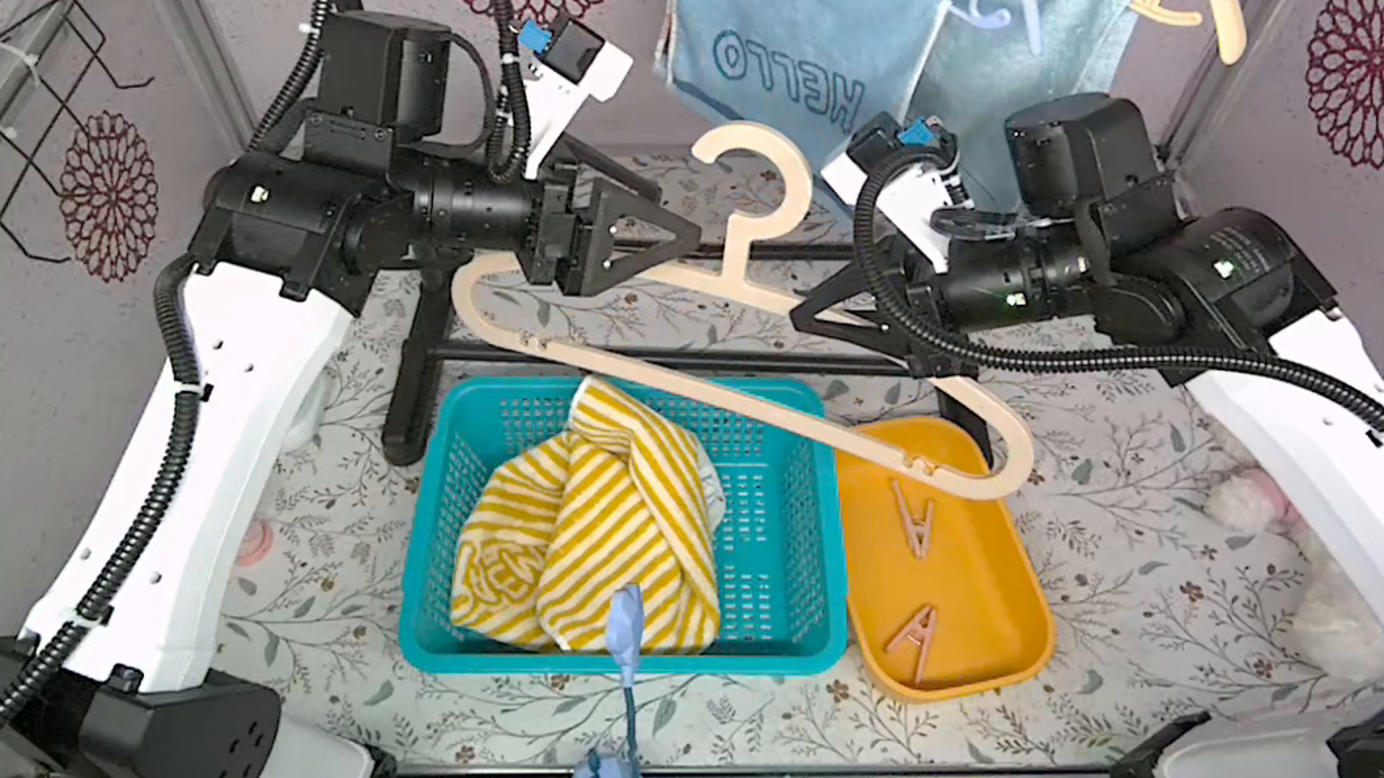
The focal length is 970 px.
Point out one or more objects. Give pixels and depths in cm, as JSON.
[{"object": "peach pink clothespin", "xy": [917, 532], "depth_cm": 90.3}]
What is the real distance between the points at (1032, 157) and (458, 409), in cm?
57.3
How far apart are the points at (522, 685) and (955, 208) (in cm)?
56.4
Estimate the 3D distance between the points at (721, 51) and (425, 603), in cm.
52.4
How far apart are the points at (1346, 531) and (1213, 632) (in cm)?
50.4
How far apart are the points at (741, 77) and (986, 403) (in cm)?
37.9
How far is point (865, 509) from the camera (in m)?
0.936
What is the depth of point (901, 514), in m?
0.920
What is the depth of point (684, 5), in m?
0.847
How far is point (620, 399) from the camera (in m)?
0.844
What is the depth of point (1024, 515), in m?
0.934
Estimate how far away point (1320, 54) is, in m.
1.025
